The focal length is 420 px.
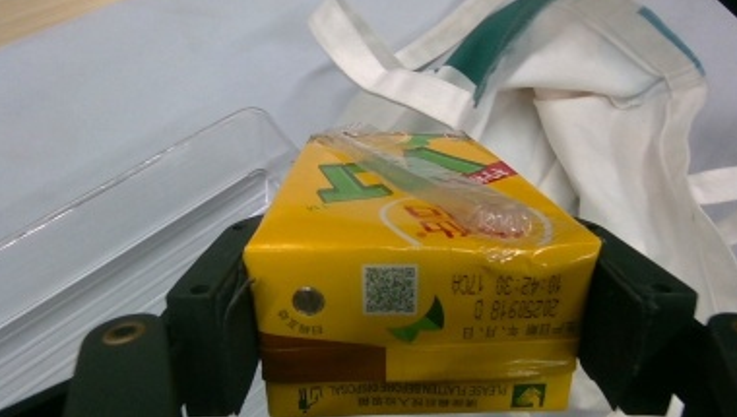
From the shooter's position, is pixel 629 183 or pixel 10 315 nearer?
pixel 10 315

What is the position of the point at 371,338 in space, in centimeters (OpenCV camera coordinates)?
(0.1, 2.3, 7.4)

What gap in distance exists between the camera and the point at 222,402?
0.07 metres

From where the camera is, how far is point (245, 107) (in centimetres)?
32.0

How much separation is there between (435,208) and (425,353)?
2.7 cm

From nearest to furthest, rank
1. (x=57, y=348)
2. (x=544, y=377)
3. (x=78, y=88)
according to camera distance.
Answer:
(x=544, y=377) → (x=57, y=348) → (x=78, y=88)

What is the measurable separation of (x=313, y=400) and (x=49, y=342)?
0.25 metres

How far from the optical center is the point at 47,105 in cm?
29.0

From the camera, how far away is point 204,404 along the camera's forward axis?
70 millimetres

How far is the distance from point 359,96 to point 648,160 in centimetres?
25.1

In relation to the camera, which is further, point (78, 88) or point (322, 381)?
point (78, 88)

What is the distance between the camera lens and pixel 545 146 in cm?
35.5

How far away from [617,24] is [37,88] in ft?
1.41

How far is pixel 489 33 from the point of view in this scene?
28.1cm

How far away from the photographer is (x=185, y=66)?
0.32m

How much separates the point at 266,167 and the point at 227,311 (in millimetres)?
252

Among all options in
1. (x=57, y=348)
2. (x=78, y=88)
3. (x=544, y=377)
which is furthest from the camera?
(x=78, y=88)

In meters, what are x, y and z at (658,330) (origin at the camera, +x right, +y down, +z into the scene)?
(0.043, 0.018, 0.061)

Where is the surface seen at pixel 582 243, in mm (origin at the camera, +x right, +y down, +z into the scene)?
(35, 6, 69)

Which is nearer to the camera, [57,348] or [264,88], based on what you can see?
[57,348]

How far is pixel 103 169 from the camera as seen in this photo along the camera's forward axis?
284mm

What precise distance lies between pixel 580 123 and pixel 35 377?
1.341ft

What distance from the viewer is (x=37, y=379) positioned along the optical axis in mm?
239
